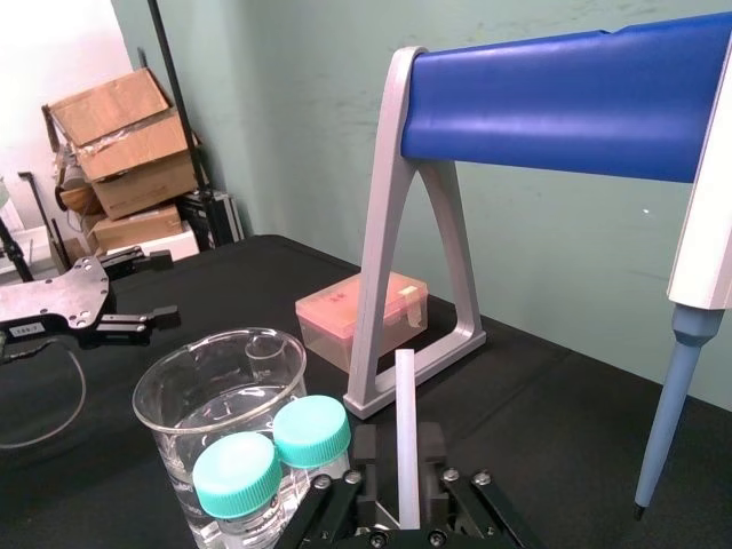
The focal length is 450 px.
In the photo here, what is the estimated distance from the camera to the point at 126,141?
5.342ft

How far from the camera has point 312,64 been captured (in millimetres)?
1071

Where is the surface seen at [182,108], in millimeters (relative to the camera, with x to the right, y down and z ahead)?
(-447, -414, 1064)

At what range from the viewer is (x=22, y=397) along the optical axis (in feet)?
1.504

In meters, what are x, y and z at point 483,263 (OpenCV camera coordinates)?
(0.216, -0.035, 0.863)

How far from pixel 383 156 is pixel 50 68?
2.489 metres

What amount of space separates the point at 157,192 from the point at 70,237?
0.950m

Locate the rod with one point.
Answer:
[406,429]

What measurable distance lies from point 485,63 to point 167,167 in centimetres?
173.0

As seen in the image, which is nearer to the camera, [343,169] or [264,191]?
[343,169]

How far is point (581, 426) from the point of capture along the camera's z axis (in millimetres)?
344

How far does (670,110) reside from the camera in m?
0.197

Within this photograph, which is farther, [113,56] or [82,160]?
[113,56]

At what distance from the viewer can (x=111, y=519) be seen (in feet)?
1.021

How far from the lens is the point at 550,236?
726 millimetres

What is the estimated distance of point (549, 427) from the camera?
34.8 centimetres

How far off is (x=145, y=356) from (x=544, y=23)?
676 mm
